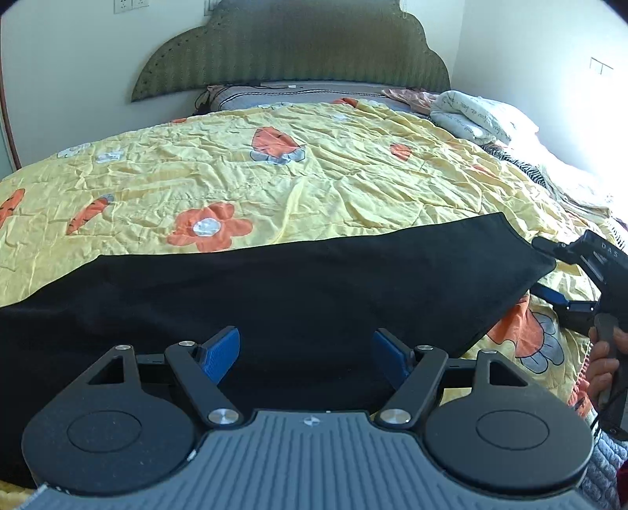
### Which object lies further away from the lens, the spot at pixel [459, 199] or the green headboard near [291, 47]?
Farther: the green headboard near [291, 47]

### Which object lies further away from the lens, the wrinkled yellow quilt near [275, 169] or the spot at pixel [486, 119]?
Farther: the spot at pixel [486, 119]

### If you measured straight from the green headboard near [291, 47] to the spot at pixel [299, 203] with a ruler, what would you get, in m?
My estimate is 1.364 m.

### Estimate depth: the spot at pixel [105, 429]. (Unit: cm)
I'd estimate 4.5 cm.

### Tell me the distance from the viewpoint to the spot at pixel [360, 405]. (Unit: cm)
Depth: 18.6 cm.

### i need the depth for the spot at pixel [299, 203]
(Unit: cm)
I'd estimate 37.9 cm.

